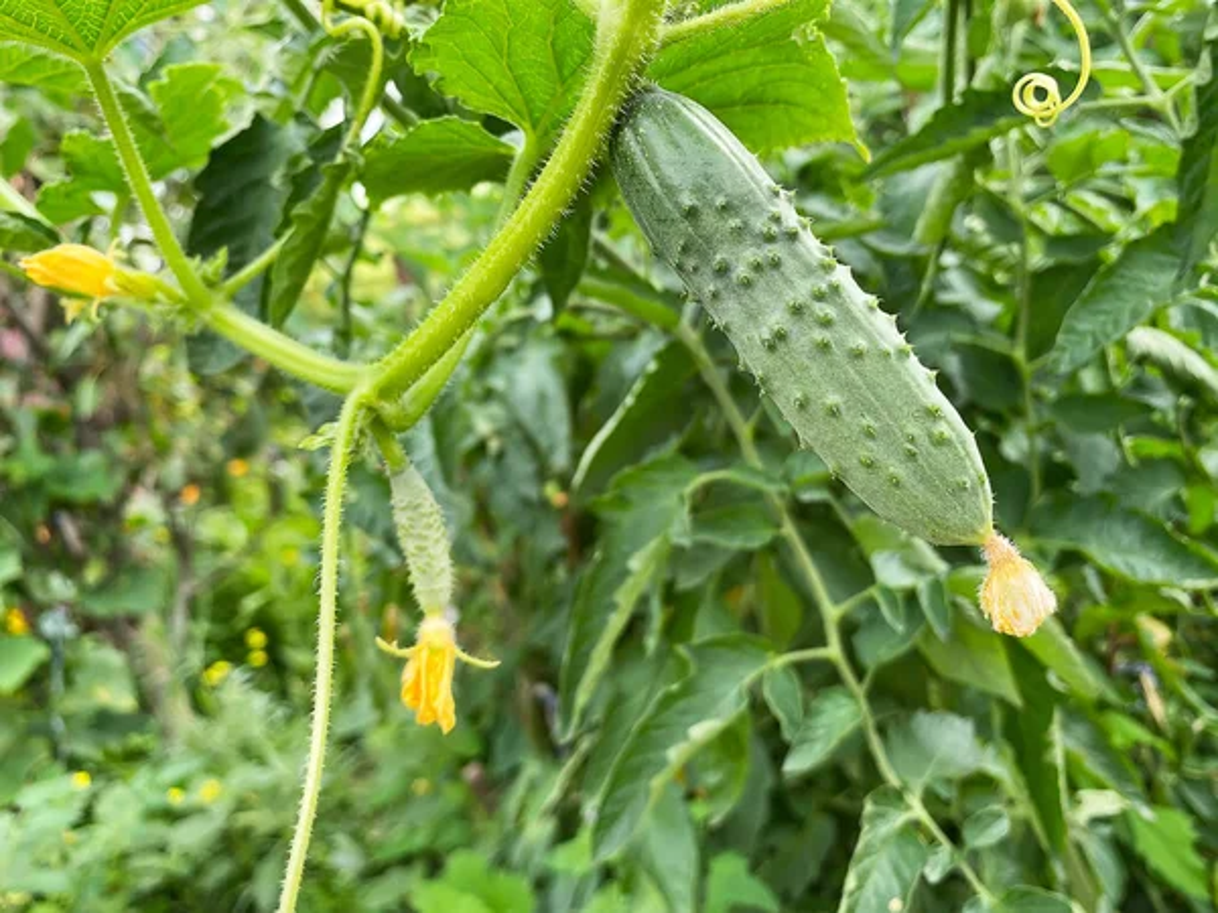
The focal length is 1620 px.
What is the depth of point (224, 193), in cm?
38.0
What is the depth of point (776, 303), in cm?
28.4
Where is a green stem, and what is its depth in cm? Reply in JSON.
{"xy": [145, 185], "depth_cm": 32.6}
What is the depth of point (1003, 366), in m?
0.434
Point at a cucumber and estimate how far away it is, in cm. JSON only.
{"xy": [798, 321], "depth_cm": 28.3}
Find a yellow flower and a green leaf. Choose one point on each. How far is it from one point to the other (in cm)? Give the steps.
Yellow flower: pixel (433, 672), depth ~ 31.5 cm
Green leaf: pixel (620, 571), depth ~ 41.6 cm
Gap in the image plane ~ 3.9 cm
Depth gap = 41.6 - 31.5 = 10.1 cm
Total distance = sqrt(gap in the image plane**2 + depth gap**2) = sqrt(3.9**2 + 10.1**2) = 10.8 cm
